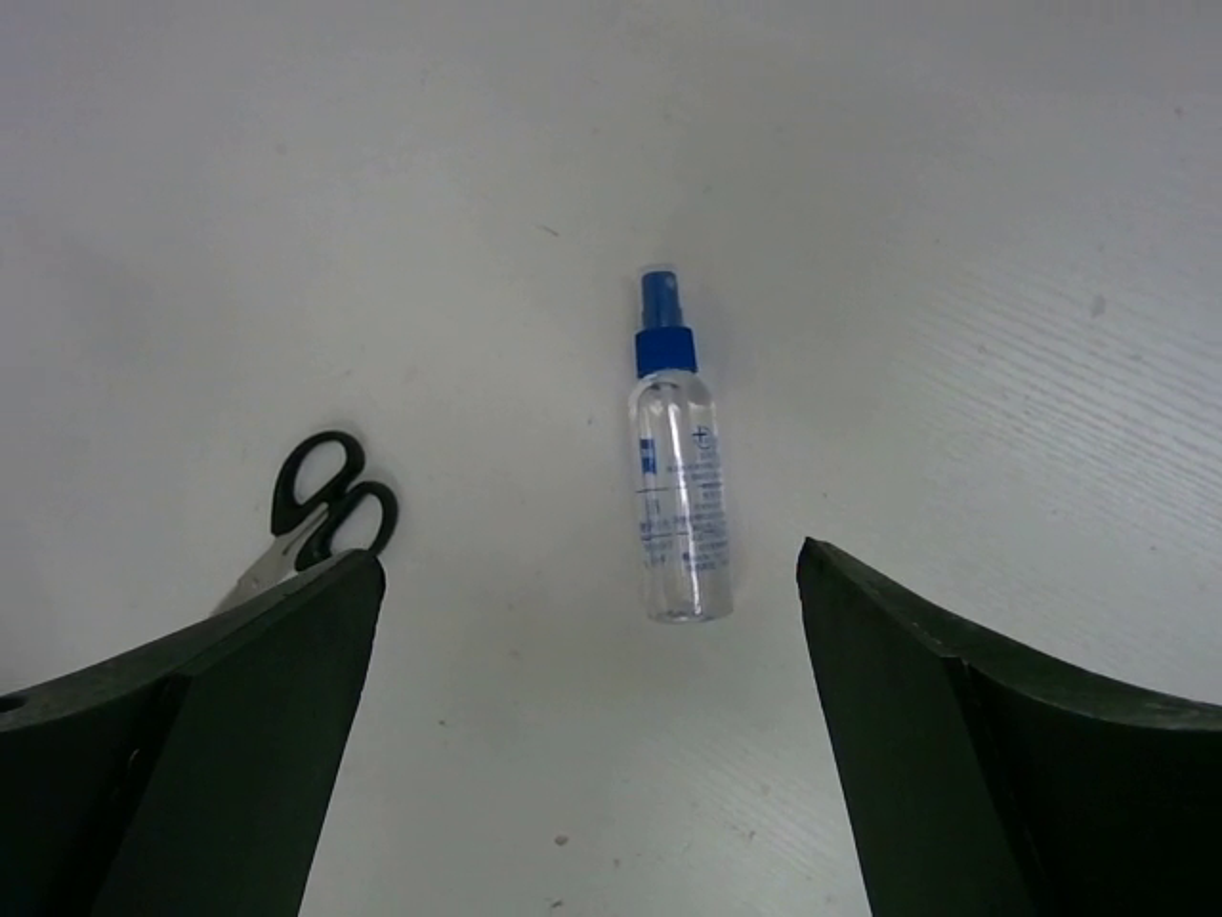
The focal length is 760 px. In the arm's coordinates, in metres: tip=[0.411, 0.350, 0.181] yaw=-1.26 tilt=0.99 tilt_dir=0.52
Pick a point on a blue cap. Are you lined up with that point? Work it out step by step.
Blue cap: at (665, 352)
Going straight down, the gripper lands at: (708, 544)
Error right in the image ≈ -0.013 m
Error up in the image ≈ 0.069 m
Image right, in the arm's axes = (cos(yaw), sin(yaw)) = (cos(-1.26), sin(-1.26)) = (0.306, -0.952)
Image up, in the arm's axes = (-sin(yaw), cos(yaw)) = (0.952, 0.306)
Move = error right × image right + error up × image up = -0.013 × (0.306, -0.952) + 0.069 × (0.952, 0.306) = (0.062, 0.033) m
Target = tip + move = (0.411, 0.350) + (0.062, 0.033) = (0.473, 0.383) m
Length of the move = √(0.062² + 0.033²) = 0.070 m
Lined up (within 0.02 m)? 0.070 ≥ 0.02, so no
